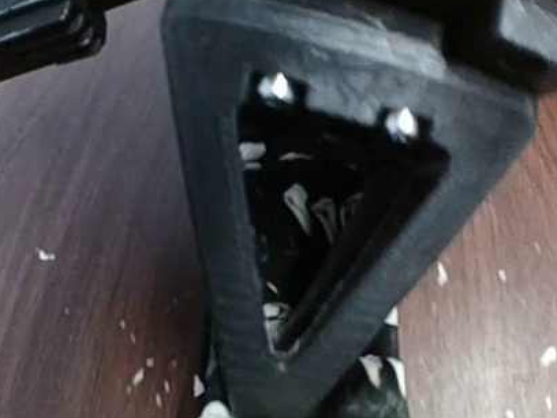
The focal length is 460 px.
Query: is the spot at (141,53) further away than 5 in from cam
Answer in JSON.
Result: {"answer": true}
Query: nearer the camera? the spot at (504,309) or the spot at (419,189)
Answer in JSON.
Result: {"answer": "spot at (419,189)"}
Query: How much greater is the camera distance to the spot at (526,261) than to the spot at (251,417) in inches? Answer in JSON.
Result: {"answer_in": 1.7}
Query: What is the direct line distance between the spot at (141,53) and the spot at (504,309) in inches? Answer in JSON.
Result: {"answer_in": 7.6}
